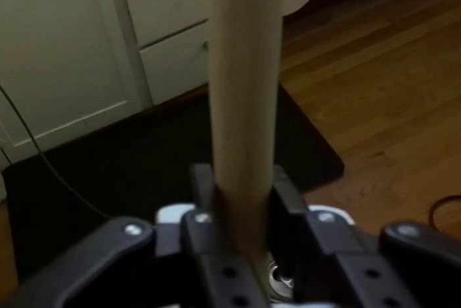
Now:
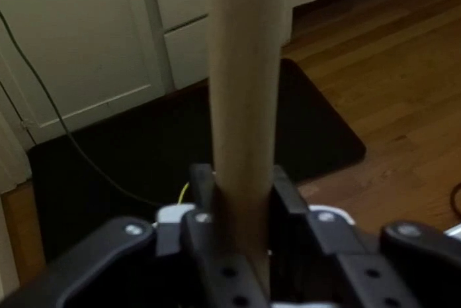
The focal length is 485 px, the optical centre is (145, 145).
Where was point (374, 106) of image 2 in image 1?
[353, 121]
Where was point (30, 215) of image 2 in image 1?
[4, 237]
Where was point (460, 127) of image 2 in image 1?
[439, 142]
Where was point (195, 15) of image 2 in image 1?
[170, 30]
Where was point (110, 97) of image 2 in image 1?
[86, 114]
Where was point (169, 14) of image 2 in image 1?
[145, 30]
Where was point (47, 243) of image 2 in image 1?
[21, 267]
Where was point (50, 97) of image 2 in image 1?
[23, 116]
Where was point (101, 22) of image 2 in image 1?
[74, 39]
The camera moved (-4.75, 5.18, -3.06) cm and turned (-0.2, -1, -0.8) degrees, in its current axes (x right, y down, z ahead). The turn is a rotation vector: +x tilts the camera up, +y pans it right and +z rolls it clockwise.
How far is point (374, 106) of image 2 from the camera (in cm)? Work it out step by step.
In image 1: (353, 121)
Lens distortion: small
Corrected for the turn = (353, 121) rotated by (0.2, 1, 0.8) degrees = (363, 122)
Parallax in y = 122 - 106 = 16 px
Pixels from centre = 122 - 145 = -23 px
Depth = (focal length * move down - pixels from centre * move ahead) / parallax = (485 * 5.18 - (-23) * (-3.06)) / 16 = (2512.3 - 70.38) / 16 = 2441.92 / 16 = 152.6 cm
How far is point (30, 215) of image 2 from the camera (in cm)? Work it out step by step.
In image 1: (4, 237)
Lens distortion: small
Corrected for the turn = (4, 237) rotated by (0.2, 1, 0.8) degrees = (12, 233)
Parallax in x = 12 - 30 = -18 px
Pixels from centre = 12 - 145 = -133 px
Depth = (focal length * move right - pixels from centre * move ahead) / parallax = (485 * (-4.75) - (-133) * (-3.06)) / (-18) = (-2303.75 - 406.98) / (-18) = -2710.73 / (-18) = 150.6 cm
